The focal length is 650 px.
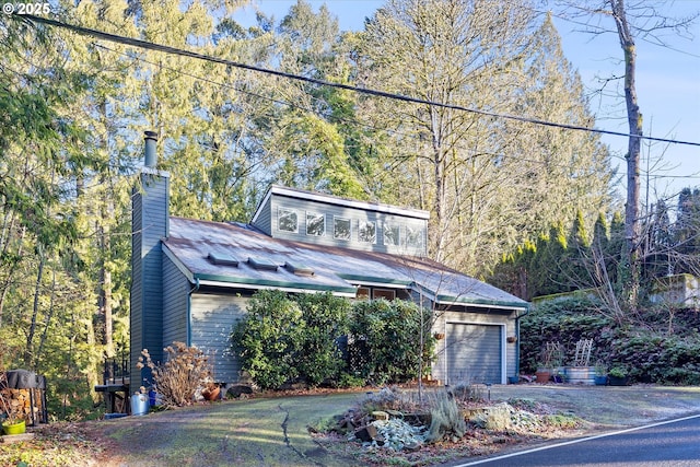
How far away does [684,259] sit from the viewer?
2162cm

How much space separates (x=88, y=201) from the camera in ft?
67.4

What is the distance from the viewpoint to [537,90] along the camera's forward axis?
33.6m

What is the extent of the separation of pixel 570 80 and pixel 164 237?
30.3 metres

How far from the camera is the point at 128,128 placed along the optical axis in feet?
79.3

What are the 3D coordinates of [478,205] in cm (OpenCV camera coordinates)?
(580, -128, 2955)

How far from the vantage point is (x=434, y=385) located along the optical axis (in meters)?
16.1

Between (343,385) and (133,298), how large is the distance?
6.08 meters

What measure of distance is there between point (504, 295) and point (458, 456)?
12.2 m

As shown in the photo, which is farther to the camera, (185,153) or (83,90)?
(185,153)

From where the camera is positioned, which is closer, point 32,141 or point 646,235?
point 32,141

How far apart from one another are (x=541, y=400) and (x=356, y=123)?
19.8m

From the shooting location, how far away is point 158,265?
16.7 meters

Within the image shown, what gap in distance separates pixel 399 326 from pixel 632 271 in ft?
36.8

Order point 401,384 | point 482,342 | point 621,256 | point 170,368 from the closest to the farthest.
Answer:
point 170,368 < point 401,384 < point 482,342 < point 621,256

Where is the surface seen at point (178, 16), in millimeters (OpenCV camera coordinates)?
(-6756, -8547, 25844)

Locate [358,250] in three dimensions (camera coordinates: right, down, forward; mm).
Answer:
(270, 577, 21578)

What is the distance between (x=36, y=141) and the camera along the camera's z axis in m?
8.55

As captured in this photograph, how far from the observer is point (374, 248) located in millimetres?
22344

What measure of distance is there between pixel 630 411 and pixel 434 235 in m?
16.1

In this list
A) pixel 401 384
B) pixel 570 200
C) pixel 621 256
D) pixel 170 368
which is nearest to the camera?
pixel 170 368

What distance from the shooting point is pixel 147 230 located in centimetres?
1661

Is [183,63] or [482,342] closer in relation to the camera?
[482,342]
